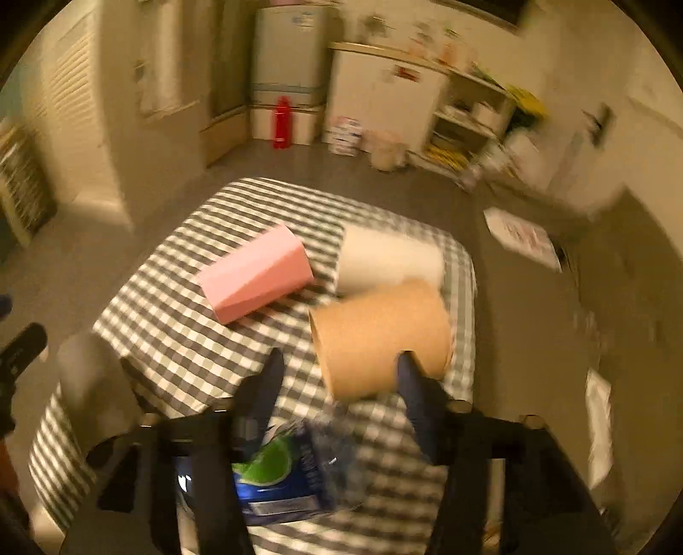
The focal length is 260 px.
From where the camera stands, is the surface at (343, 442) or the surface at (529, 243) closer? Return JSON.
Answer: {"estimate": "surface at (343, 442)"}
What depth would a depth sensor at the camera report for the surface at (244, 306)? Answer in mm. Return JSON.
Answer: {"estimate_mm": 218}
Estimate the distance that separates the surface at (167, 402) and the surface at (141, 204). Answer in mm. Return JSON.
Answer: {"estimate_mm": 1231}
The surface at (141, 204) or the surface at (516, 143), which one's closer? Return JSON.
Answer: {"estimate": "surface at (141, 204)"}
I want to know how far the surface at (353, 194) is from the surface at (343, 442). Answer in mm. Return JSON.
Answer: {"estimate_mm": 1364}
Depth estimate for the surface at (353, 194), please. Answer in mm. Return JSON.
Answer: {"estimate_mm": 1361}
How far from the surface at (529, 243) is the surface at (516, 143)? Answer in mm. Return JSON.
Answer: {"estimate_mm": 1179}
